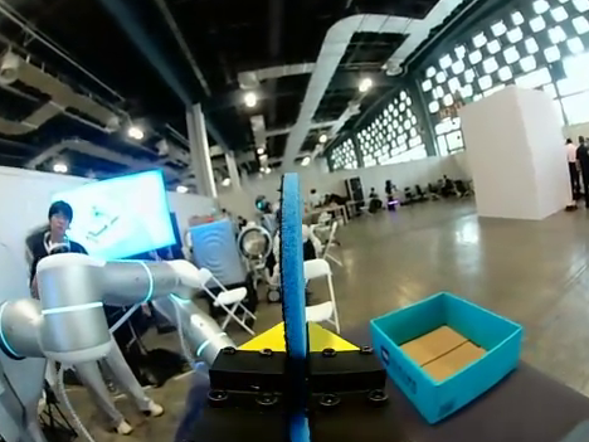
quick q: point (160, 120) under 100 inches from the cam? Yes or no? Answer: no
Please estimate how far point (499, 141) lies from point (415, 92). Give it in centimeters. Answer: Just about 327.7 centimeters.
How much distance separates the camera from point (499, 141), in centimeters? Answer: That's 400.8 centimeters.
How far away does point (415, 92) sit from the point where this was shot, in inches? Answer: The camera is 253.7 inches from point (415, 92).
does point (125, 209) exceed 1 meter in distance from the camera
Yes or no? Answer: yes
